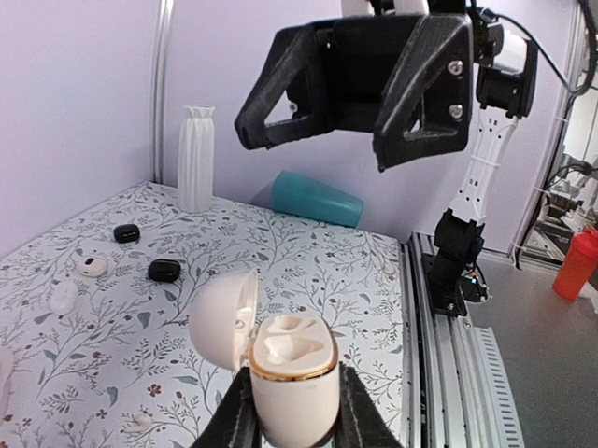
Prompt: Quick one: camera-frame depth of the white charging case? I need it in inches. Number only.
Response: 3.0

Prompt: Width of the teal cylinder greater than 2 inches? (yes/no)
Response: Yes.

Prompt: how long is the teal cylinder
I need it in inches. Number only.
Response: 8.5

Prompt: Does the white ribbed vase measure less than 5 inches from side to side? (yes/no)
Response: Yes.

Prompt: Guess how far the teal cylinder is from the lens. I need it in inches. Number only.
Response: 29.2

